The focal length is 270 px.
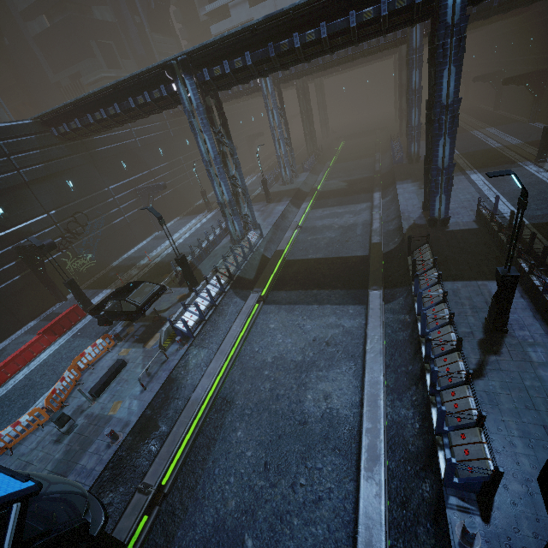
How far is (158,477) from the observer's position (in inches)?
346

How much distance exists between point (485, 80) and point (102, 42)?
55.6m

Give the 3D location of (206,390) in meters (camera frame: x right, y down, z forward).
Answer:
(-2.75, 4.74, 11.20)

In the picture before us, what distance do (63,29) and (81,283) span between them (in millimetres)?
40836

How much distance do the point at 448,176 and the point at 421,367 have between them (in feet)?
36.3

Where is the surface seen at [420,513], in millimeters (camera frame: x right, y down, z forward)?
(3664, 5971, 6836)

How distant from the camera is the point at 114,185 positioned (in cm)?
2602

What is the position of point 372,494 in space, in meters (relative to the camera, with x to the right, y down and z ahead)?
(2.57, 5.72, 7.11)

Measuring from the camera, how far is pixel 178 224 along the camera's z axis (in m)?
30.9

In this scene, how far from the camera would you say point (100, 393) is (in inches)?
466

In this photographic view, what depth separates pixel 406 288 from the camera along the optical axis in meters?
13.4

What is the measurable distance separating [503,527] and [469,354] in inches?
184

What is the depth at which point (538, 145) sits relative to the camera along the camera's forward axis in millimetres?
23797

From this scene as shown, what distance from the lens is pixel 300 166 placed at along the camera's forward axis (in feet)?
133

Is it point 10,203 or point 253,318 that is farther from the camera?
point 10,203

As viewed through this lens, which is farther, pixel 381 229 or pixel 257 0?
pixel 257 0

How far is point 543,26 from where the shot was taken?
27953 mm

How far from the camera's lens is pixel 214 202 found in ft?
116

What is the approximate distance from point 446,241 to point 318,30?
493 inches

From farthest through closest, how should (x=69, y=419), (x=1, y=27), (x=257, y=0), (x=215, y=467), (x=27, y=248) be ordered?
(x=257, y=0), (x=1, y=27), (x=27, y=248), (x=69, y=419), (x=215, y=467)

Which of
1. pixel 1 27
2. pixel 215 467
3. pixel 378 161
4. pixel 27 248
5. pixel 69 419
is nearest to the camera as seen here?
pixel 215 467

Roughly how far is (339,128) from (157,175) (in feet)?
163

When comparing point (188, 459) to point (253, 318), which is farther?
point (253, 318)
